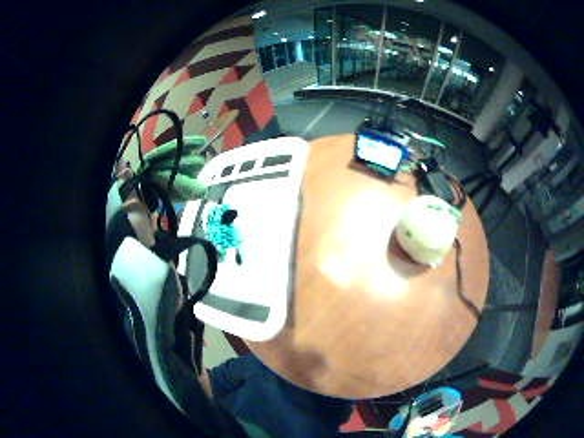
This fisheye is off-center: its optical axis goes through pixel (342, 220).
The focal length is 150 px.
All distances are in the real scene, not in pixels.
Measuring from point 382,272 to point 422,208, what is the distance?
0.533ft

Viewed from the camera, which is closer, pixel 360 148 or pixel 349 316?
pixel 349 316

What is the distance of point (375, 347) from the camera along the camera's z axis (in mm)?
231

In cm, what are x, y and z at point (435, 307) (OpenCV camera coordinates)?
(20.9, 19.5, 25.6)

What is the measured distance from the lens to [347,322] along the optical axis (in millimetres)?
262

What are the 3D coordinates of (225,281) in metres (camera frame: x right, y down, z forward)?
(-0.262, 0.137, 0.248)

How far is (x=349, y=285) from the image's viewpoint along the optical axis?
0.971ft

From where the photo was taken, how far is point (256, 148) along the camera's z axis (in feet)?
1.090

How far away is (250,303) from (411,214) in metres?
0.347

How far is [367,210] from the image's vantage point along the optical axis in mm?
370

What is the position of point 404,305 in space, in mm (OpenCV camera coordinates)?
(132, 181, 268)

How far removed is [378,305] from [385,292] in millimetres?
31

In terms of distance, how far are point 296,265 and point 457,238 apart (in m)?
0.399

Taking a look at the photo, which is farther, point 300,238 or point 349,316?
point 300,238

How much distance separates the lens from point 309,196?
0.400m

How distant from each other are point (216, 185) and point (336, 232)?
14.85 inches

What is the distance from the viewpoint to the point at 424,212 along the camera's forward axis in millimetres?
211

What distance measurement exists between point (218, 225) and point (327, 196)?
0.949 feet

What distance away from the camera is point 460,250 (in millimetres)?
293

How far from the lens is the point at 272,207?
325mm

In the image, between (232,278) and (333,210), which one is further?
(333,210)
